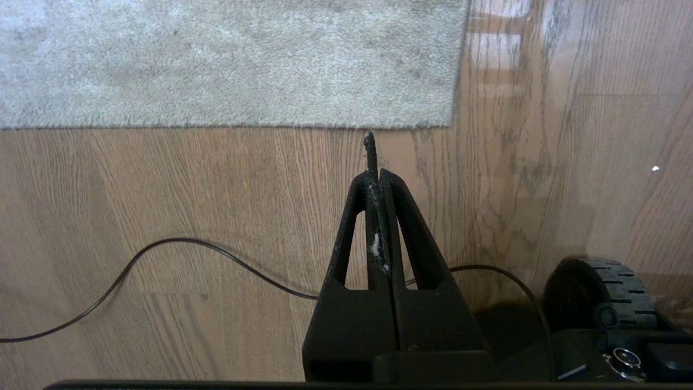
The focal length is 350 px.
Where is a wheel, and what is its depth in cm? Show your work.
Pixel: (590, 282)
Opposite edges: (543, 294), (647, 293)
Apparent size = sqrt((647 - 543)**2 + (294 - 293)**2) = 104 px
Physical size ~ 13.6 cm
Depth = focal length * physical size / apparent size = 350 * 13.6 / 104 = 45.8 cm
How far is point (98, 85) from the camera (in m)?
0.436
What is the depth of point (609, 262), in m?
0.465
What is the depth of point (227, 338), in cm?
61.3
